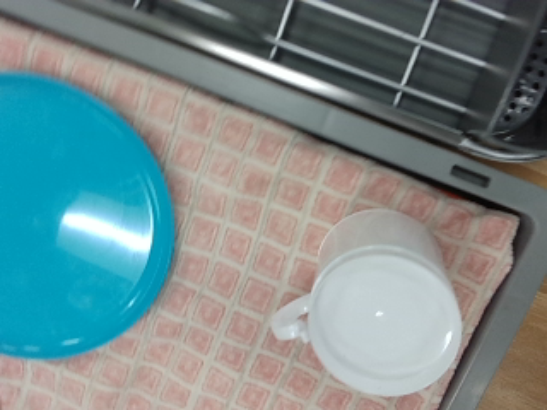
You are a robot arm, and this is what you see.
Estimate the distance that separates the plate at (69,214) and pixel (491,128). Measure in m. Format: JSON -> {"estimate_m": 0.24}
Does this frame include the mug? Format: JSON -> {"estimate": true}
